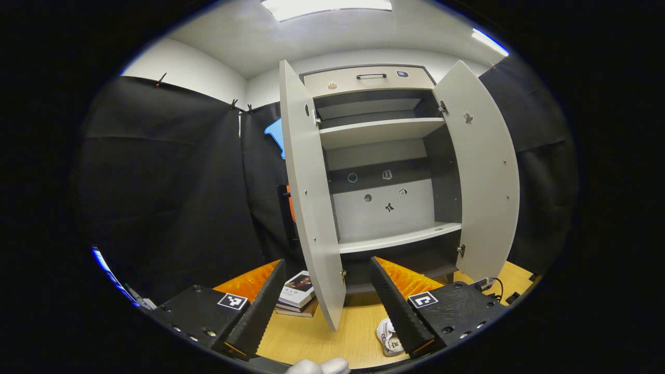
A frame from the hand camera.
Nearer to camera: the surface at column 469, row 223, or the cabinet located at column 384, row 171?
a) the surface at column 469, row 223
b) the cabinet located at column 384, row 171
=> a
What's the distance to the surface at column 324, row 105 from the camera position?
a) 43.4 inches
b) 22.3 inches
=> b
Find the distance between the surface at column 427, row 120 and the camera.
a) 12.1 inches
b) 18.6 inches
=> b
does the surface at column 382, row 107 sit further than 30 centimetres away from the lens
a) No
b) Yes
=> b
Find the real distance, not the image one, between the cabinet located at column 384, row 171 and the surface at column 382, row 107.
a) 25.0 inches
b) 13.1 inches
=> b
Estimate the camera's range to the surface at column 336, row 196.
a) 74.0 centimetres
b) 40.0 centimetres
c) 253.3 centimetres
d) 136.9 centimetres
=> a
